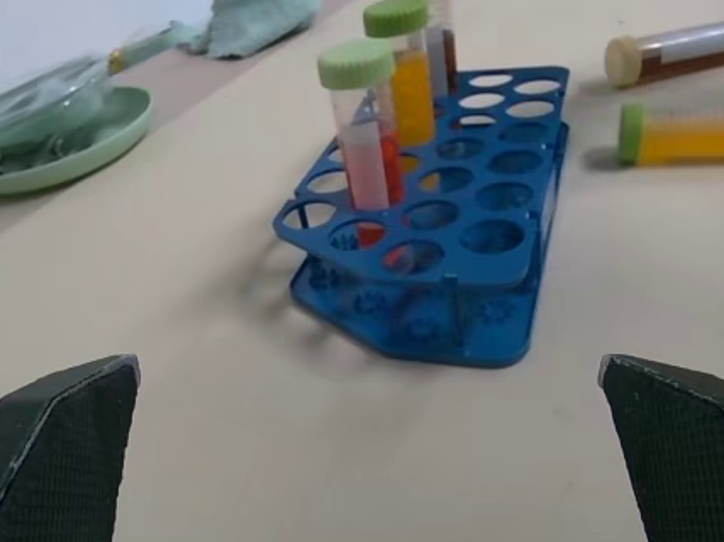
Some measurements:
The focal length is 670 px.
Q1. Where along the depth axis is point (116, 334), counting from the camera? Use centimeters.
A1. 35.0 centimeters

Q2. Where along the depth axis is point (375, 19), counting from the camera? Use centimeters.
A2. 34.9 centimeters

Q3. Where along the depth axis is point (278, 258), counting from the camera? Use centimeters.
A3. 39.0 centimeters

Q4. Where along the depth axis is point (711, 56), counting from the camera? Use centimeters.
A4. 50.8 centimeters

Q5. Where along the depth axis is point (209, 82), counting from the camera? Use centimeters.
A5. 70.9 centimeters

